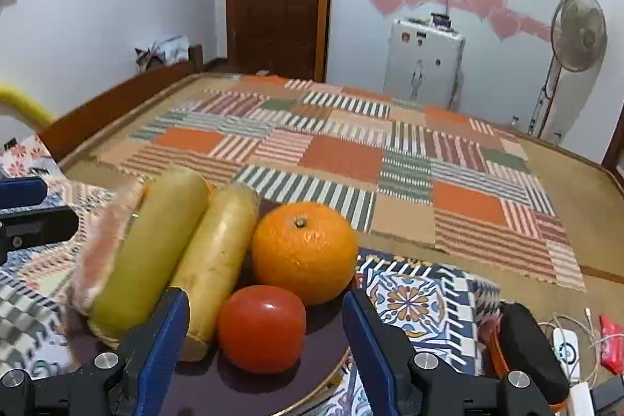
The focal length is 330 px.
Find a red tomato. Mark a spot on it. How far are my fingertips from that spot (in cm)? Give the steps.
Where the fingertips would meet: at (265, 307), depth ≈ 12.9 cm
Red tomato: at (262, 321), depth ≈ 15.3 cm
Forward = object depth - fingertip depth = 15.3 - 12.9 = 2.4 cm
Right of the fingertips ≈ -0.1 cm
Down from the fingertips ≈ 1.3 cm
Distance = sqrt(forward^2 + right^2 + down^2) = sqrt(2.4^2 + (-0.1)^2 + 1.3^2) = 2.7 cm
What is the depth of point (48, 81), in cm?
118.8
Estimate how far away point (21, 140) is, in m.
1.140
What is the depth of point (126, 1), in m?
1.480
